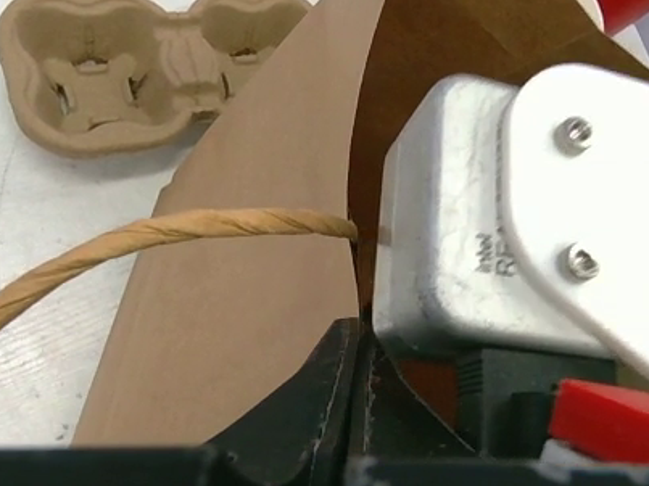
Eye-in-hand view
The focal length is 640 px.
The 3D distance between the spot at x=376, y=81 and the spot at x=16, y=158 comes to 0.285m.
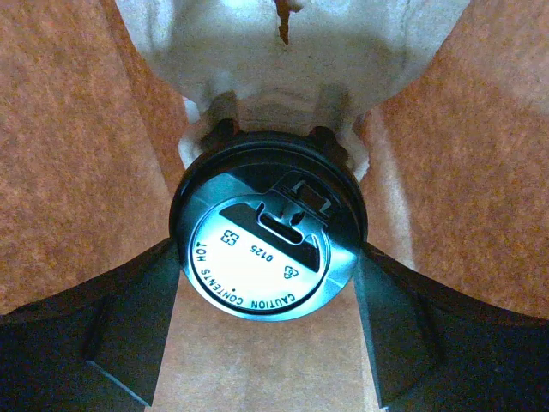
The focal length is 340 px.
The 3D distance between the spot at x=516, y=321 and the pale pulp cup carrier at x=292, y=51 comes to 0.123m.
